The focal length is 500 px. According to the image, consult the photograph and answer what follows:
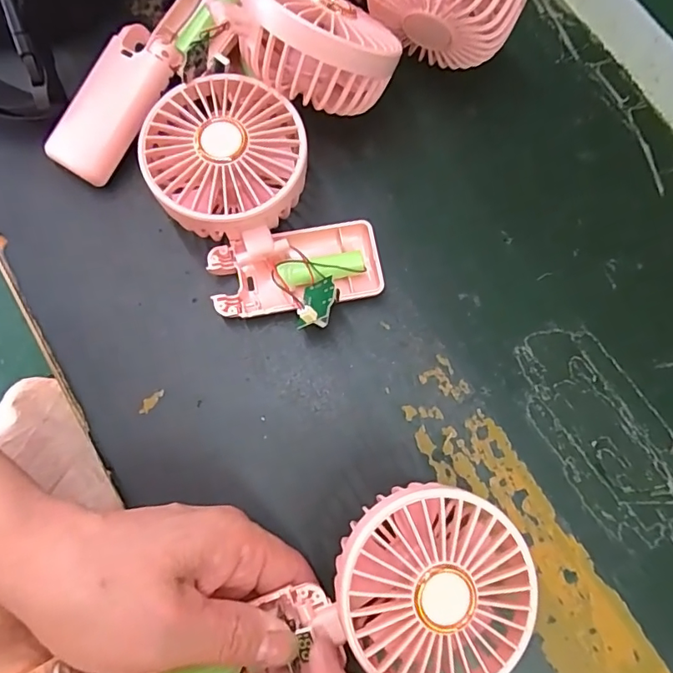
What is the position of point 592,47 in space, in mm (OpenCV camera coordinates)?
(165, -187, 326)

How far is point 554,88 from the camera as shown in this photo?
0.323m

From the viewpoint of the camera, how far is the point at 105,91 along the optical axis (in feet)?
0.961

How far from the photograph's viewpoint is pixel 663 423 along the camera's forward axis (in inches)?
11.07

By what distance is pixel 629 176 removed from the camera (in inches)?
12.30

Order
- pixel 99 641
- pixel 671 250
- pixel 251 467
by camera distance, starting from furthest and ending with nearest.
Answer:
pixel 671 250
pixel 251 467
pixel 99 641

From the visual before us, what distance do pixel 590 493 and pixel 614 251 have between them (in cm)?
14.2

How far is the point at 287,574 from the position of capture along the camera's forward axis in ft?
0.769

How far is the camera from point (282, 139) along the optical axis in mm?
269

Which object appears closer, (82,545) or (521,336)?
(82,545)

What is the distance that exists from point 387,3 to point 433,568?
288 millimetres

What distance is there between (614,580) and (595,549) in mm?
17

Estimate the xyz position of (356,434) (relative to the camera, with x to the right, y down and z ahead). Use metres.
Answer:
(0.011, 0.054, 0.279)

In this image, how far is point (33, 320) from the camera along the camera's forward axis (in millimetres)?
287

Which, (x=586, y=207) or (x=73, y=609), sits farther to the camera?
(x=586, y=207)

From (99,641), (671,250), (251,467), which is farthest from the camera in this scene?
(671,250)

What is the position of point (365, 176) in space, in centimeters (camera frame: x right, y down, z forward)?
(1.8, -9.8, 30.9)

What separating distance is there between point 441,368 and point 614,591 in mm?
144

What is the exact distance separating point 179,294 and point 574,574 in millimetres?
263

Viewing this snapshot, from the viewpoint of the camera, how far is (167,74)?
0.963 feet

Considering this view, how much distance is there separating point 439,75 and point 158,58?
172mm

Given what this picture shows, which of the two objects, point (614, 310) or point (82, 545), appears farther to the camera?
point (614, 310)

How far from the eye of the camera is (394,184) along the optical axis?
0.311 m
